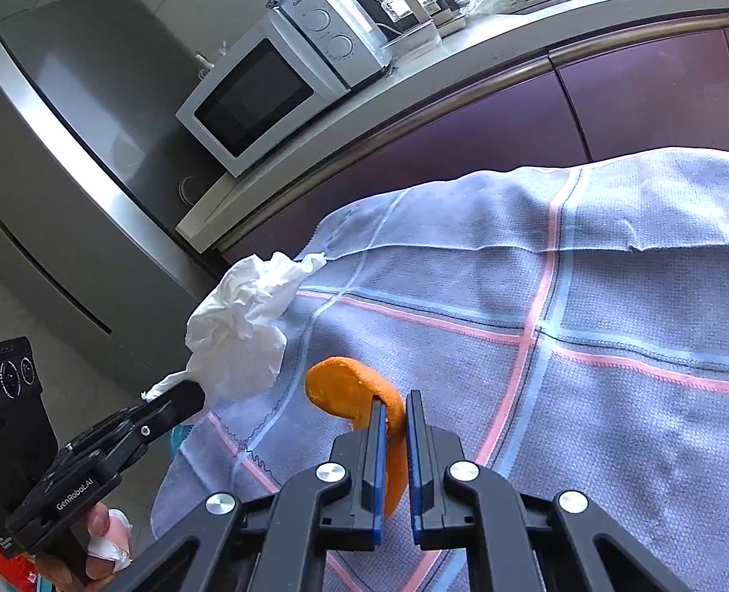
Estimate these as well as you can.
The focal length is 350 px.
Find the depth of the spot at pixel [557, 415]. 12.6 centimeters
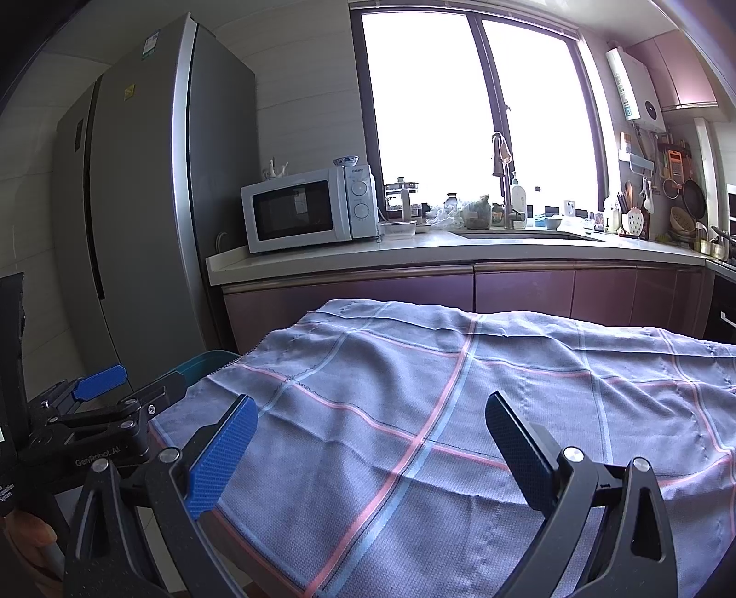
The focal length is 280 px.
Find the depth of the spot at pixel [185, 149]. 57.7 centimeters
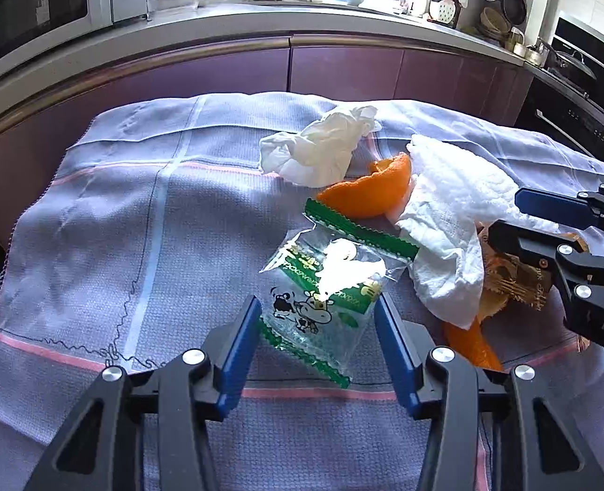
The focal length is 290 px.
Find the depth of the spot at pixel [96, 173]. 17.8 centimeters
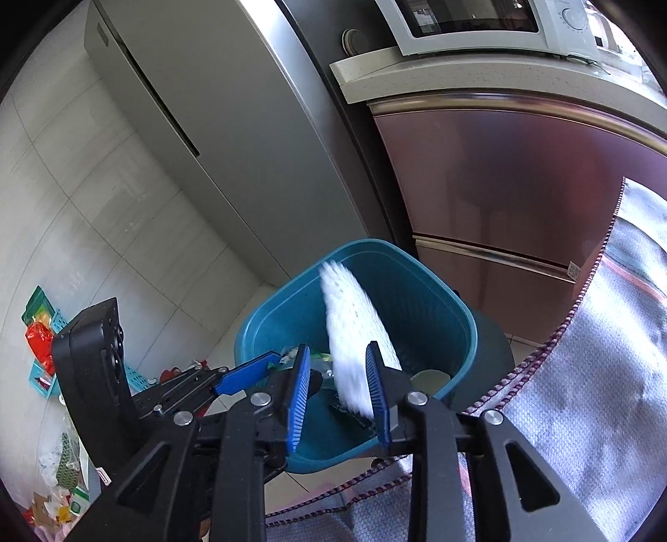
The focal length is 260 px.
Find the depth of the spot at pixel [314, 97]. 33.1 centimeters
